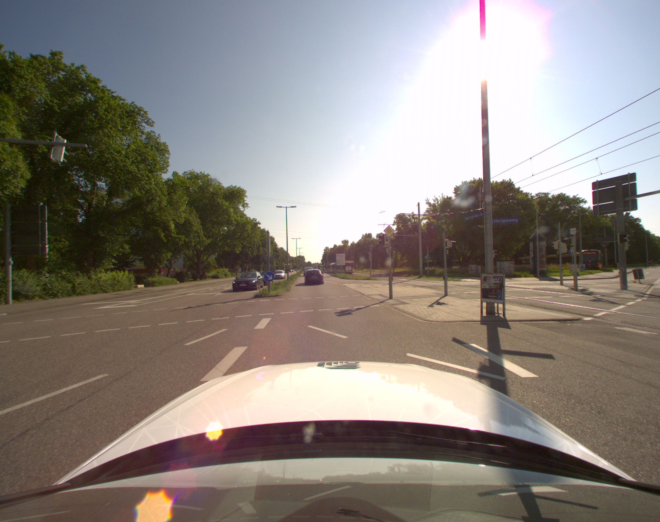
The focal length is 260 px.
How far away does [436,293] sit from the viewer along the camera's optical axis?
49.3 feet

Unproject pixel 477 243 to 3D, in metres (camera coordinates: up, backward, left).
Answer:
(3.43, -51.91, -29.98)

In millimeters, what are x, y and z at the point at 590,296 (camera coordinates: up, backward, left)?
(-1679, -11949, -12320)

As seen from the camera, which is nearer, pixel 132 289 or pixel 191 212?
pixel 132 289

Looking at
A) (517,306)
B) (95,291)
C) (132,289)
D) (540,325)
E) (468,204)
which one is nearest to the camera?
(540,325)

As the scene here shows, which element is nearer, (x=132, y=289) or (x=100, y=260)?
(x=100, y=260)

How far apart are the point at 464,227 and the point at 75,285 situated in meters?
55.5

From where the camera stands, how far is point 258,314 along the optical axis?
27.8 ft

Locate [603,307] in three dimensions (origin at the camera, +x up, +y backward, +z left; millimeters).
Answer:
(-1673, -9156, -9944)

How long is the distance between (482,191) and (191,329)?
9483 millimetres

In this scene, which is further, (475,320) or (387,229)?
(387,229)

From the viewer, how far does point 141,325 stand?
747cm

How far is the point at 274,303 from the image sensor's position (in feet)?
36.2

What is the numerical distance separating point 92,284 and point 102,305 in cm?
938

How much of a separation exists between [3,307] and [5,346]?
11.9 metres

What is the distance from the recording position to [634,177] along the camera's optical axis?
1436 cm

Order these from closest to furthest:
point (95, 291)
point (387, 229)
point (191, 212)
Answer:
point (387, 229), point (95, 291), point (191, 212)

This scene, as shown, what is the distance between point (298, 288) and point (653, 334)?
1717cm

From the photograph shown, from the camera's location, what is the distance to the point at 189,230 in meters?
34.2

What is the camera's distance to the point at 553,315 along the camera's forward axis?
7646 mm

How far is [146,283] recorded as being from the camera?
29.2 m

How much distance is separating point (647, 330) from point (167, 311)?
1440 centimetres

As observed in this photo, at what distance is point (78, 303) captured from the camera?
50.8ft
